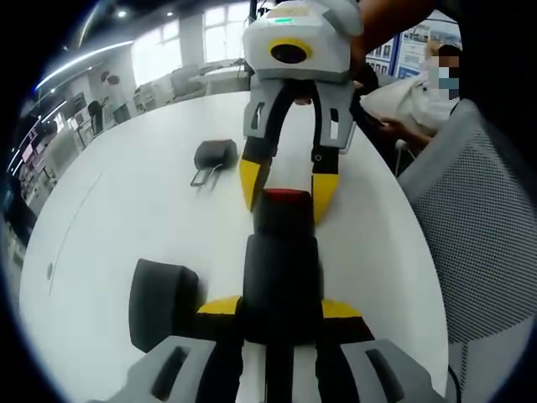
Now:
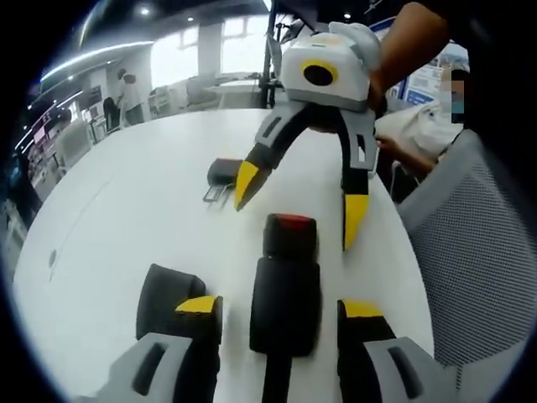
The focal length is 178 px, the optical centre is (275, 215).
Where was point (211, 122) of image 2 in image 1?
[197, 109]
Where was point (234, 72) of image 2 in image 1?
[218, 60]
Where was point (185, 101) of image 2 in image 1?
[170, 94]
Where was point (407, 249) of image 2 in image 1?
[410, 221]
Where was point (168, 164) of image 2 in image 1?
[155, 155]
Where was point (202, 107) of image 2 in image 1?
[188, 97]
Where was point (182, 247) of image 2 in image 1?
[172, 236]
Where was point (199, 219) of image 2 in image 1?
[187, 205]
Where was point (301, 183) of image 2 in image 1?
[293, 158]
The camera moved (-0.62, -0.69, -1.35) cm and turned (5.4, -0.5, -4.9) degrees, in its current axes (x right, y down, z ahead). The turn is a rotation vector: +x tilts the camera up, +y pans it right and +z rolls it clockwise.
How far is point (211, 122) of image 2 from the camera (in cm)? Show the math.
Match in image 1: (197, 109)
Lens distortion: too large to triangulate
Depth by eye: about 48.2 cm
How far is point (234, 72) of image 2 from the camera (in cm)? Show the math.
Match in image 1: (218, 60)
Lens distortion: too large to triangulate
Depth by eye: about 342.4 cm
